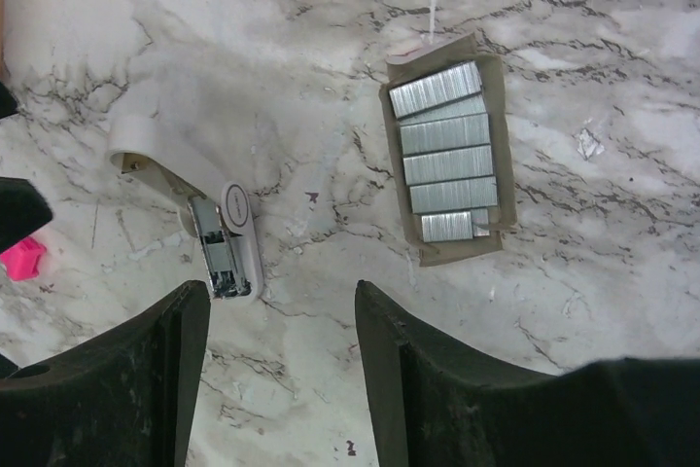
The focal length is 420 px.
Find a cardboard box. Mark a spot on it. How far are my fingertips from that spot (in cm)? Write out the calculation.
Where the fingertips would meet: pixel (280, 289), depth ≈ 14.9 cm
Cardboard box: pixel (434, 57), depth ≈ 17.4 cm
Ahead = object depth - fingertip depth = 17.4 - 14.9 = 2.5 cm
Right of the fingertips ≈ 6.3 cm
Down from the fingertips ≈ -9.2 cm
Straight-line distance = sqrt(ahead^2 + right^2 + down^2) = sqrt(2.5^2 + 6.3^2 + (-9.2)^2) = 11.4 cm
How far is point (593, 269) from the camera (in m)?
0.171
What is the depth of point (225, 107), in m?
0.212
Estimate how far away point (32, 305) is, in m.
0.291
